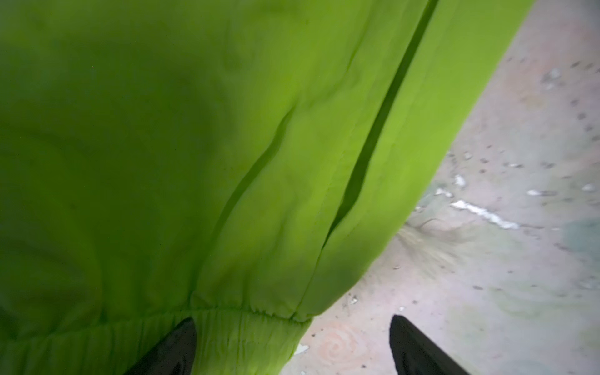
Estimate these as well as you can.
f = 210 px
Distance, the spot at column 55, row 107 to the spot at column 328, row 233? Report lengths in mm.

149 millimeters

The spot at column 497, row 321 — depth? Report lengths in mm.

116 millimeters

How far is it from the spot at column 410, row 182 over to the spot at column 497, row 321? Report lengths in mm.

89 millimeters

